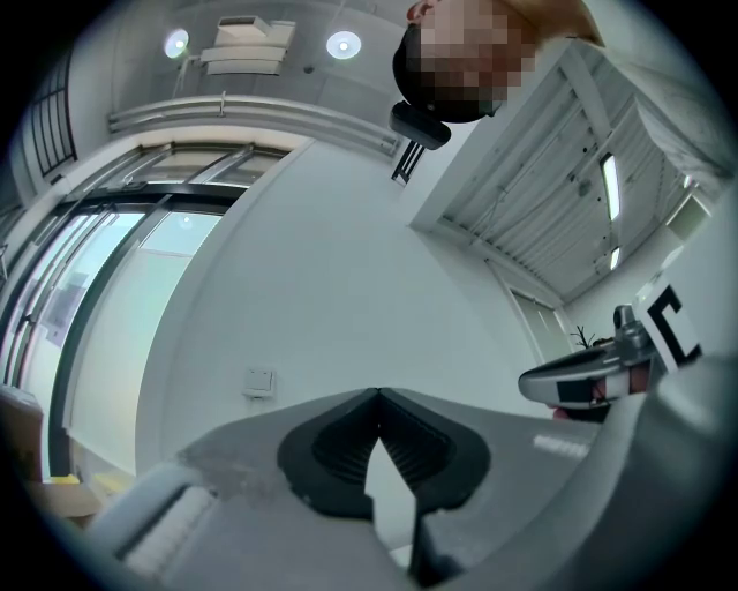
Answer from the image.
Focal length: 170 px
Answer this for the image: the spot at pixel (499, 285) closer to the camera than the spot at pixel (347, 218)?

No.

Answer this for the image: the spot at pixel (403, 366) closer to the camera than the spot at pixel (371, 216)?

Yes.

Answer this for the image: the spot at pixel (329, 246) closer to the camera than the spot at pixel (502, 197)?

Yes.

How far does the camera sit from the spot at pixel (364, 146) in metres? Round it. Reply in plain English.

Roughly 2.5 meters.

